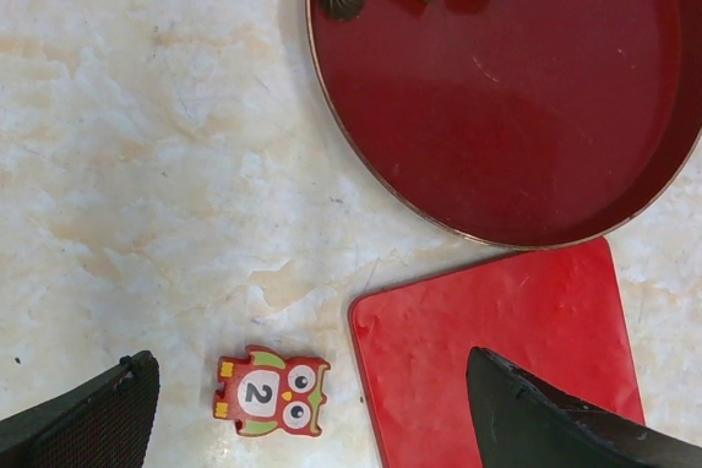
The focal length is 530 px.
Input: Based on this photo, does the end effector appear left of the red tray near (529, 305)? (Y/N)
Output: Y.
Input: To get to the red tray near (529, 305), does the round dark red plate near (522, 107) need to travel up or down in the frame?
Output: down
